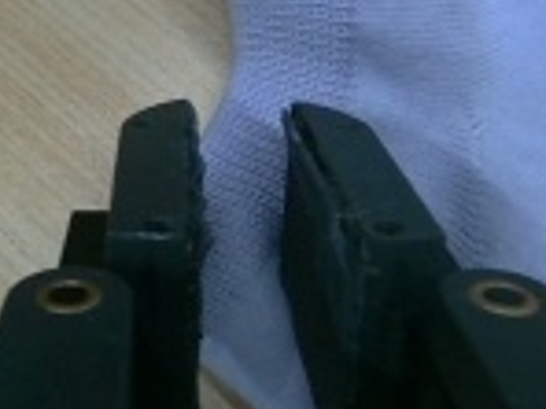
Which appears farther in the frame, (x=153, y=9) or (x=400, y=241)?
(x=153, y=9)

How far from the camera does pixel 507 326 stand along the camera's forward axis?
0.067 meters

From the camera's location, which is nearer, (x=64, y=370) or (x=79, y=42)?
(x=64, y=370)

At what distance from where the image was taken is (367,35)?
92 millimetres

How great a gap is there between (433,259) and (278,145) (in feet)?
0.096

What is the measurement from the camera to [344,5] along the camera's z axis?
0.091 meters

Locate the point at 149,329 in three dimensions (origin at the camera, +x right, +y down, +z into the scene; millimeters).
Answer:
(-12, 11, 74)

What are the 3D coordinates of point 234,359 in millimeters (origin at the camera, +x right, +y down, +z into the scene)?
(-5, 17, 92)

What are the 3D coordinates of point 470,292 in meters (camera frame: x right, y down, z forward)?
(0.016, 0.007, 0.070)

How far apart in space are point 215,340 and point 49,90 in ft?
0.171

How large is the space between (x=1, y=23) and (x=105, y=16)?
0.017 m

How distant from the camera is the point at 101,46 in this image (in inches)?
4.87

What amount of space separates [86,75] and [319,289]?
0.059m

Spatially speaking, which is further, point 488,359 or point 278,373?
point 278,373

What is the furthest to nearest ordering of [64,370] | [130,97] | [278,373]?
[130,97] → [278,373] → [64,370]

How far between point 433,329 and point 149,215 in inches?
1.05

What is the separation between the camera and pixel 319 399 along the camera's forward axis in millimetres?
83

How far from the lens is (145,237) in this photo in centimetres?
7.2

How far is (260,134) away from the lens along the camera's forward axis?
0.314ft

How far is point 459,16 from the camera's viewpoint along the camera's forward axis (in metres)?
0.095

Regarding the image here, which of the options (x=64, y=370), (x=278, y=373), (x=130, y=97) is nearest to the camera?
(x=64, y=370)

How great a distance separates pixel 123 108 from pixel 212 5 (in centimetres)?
2.2

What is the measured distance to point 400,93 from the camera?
9.5 centimetres
